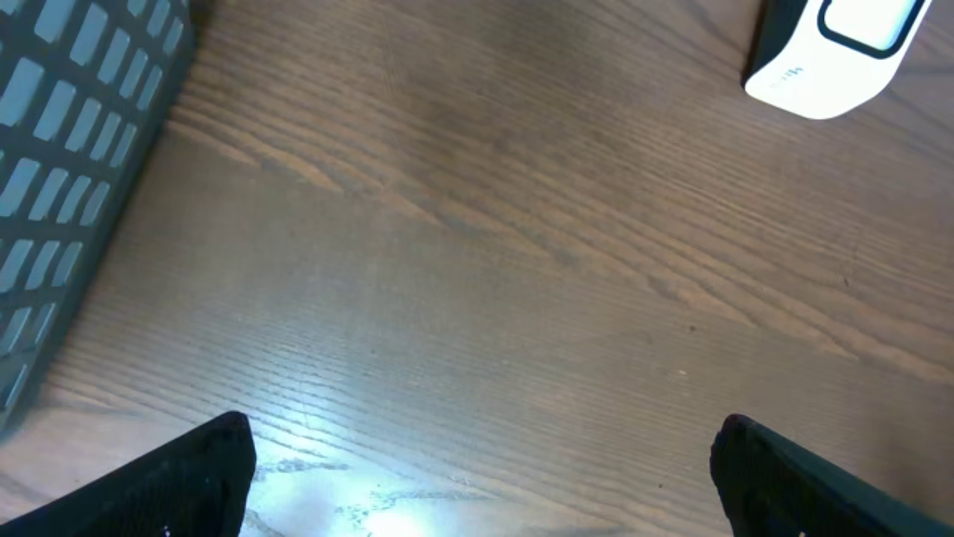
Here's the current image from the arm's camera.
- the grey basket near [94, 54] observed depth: 21.7 cm
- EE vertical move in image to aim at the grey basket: up
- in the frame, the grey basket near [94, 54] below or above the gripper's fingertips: above
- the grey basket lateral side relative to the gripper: left
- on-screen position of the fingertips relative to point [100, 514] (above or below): above
